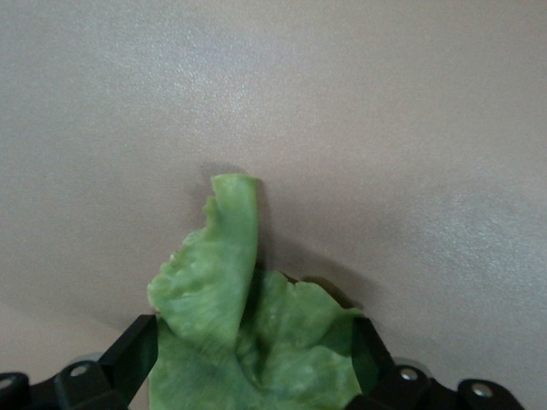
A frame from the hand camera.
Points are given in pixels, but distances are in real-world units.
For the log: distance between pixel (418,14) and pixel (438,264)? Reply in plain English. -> Around 0.100 meters.
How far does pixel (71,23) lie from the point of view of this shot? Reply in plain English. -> About 0.133 meters.
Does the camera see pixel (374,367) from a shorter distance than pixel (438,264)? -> yep
